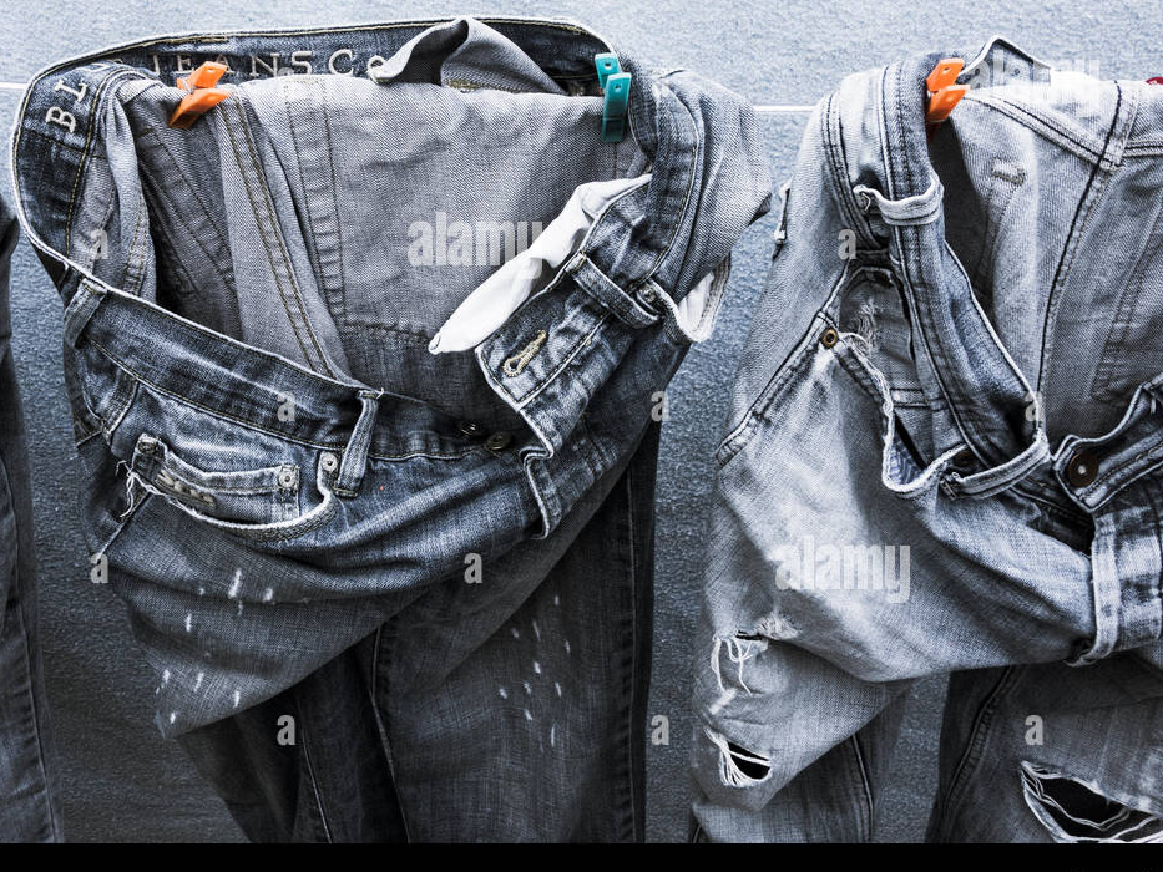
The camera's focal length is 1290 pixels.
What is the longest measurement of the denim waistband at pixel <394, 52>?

40.5 centimetres.

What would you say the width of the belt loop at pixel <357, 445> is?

1.3 centimetres.

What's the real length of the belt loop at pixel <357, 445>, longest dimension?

6.3 centimetres.

